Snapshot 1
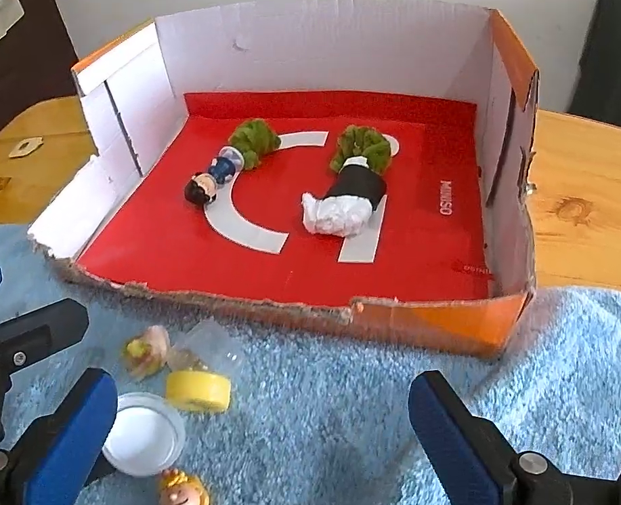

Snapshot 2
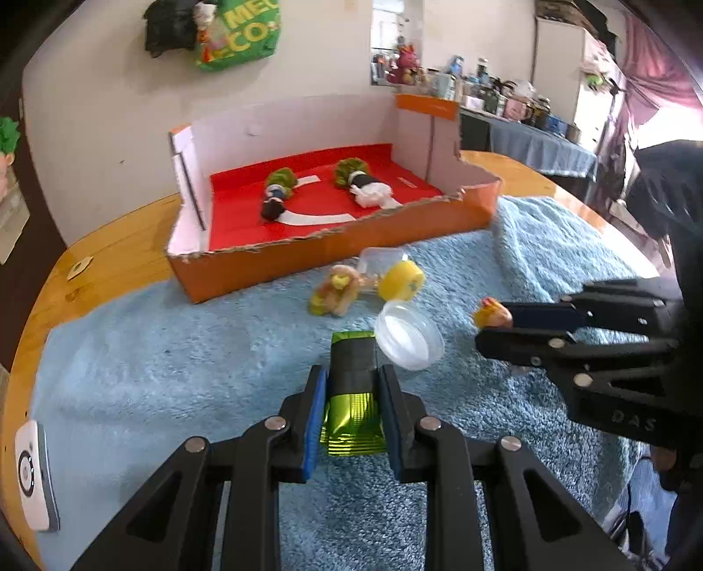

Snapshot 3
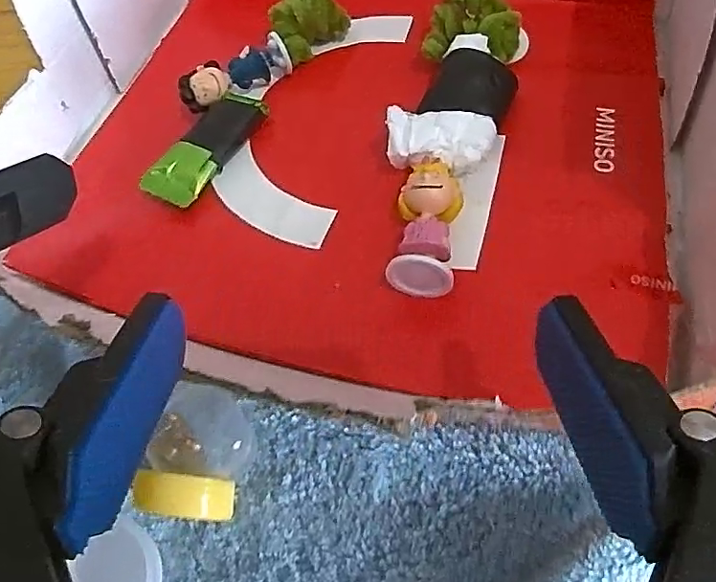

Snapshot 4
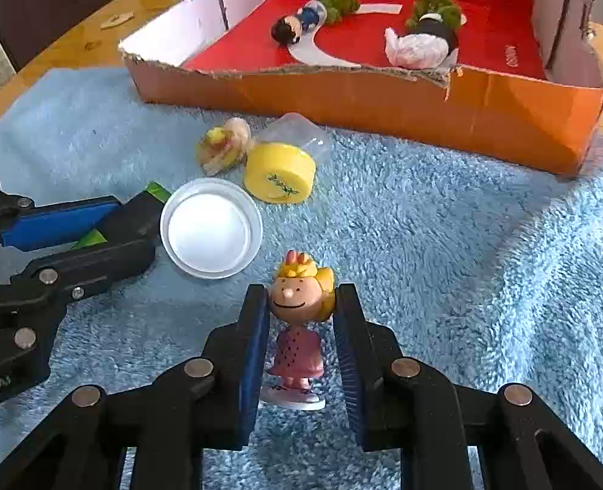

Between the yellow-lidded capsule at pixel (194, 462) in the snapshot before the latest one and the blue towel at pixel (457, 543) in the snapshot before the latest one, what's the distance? 7.7 centimeters.
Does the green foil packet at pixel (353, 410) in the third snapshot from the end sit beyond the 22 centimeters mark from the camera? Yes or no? No.
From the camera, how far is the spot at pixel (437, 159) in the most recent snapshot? 16.1 centimeters.
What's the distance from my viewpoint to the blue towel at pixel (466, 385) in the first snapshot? 18.0 centimeters.
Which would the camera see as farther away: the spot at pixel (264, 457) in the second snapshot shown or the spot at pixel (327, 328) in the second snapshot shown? The spot at pixel (327, 328) in the second snapshot shown.
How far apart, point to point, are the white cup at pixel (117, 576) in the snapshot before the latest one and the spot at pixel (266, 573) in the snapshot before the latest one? 4.9 centimeters.
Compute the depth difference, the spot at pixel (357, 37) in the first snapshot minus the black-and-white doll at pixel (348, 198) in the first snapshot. 4.3 centimeters.
